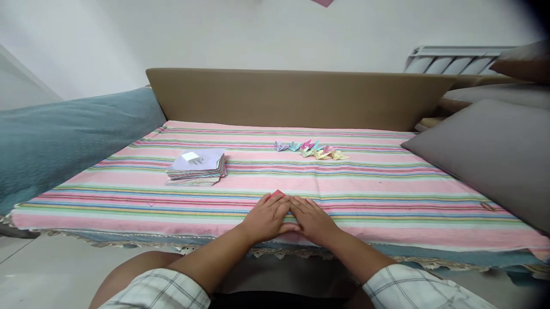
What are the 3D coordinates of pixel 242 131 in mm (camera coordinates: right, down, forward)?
(-145, -165, 727)

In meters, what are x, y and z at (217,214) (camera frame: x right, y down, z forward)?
(-0.128, 0.195, 0.339)

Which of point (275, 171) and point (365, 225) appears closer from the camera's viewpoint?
point (365, 225)

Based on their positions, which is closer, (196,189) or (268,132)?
(196,189)

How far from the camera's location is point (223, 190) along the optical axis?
1.304ft

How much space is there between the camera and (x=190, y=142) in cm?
64.8

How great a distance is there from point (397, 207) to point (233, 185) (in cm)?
45.2

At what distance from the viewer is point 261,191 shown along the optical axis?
395mm

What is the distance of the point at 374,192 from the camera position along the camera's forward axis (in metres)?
0.401

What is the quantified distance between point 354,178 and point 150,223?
587mm

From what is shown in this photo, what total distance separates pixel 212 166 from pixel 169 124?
2.170 ft

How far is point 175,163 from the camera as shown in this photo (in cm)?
41.4

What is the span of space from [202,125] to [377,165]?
33.99 inches

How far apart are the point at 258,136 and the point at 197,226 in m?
0.527

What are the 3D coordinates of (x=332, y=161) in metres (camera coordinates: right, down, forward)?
(0.244, 0.031, 0.533)

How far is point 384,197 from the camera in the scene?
387 mm

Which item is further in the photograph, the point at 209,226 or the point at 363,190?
the point at 363,190

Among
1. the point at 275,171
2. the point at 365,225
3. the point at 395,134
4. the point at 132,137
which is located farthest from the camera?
the point at 395,134

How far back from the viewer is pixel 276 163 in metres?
0.517

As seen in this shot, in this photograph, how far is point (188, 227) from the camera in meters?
0.332

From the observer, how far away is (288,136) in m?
0.714

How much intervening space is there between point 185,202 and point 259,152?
1.109 ft

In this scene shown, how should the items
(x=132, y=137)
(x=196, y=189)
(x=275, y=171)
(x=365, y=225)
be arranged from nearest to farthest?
(x=365, y=225) < (x=196, y=189) < (x=275, y=171) < (x=132, y=137)
